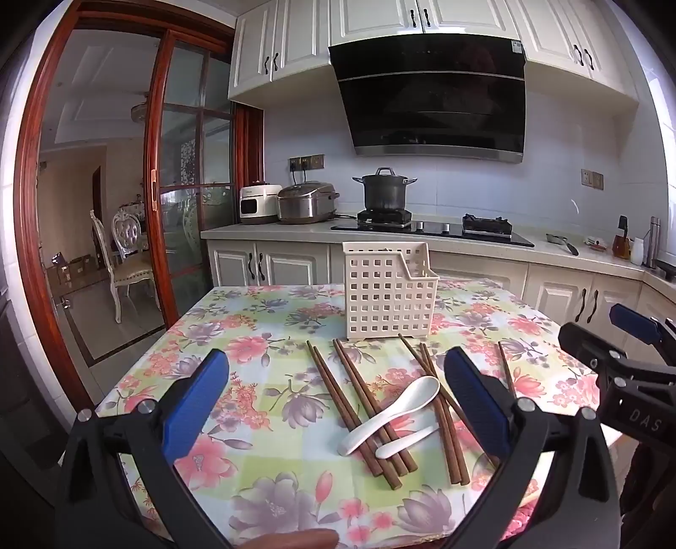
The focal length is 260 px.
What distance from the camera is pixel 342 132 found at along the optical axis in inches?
55.00

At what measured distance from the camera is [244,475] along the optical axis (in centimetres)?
18.1

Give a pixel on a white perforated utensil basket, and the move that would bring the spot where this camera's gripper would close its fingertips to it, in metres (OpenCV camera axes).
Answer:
[389, 292], offset (0.079, -0.014, 0.258)

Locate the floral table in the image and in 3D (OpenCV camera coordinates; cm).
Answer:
(237, 338), at (-17.4, 10.5, 42.4)

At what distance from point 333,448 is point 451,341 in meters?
0.274

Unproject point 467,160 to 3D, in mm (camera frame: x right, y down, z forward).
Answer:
(693, -625, 1159)

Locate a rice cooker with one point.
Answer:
(306, 203)

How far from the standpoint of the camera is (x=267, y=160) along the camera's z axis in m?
1.673

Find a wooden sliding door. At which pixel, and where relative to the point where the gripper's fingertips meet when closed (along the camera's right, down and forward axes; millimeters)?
(165, 178), offset (-961, -596, 1023)

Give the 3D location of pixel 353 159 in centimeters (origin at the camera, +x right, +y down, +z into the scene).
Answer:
(10.0, -69.5, 142.5)

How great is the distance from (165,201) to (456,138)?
1.573 metres

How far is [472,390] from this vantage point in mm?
80

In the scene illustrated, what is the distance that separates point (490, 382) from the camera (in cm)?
7.6

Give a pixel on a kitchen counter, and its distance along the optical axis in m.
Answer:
(296, 230), 1.078 m

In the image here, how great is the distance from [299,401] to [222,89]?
75.88 inches

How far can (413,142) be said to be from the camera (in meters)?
1.154

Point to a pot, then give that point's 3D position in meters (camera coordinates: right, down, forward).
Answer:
(383, 188), at (0.201, -0.383, 1.060)

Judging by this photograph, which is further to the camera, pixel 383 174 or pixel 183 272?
pixel 183 272

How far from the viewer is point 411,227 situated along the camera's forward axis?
41.64 inches

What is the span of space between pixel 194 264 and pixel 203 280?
127 millimetres

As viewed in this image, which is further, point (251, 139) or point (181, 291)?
point (251, 139)

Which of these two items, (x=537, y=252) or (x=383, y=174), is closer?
(x=537, y=252)

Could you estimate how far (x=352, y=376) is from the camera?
1.063 ft
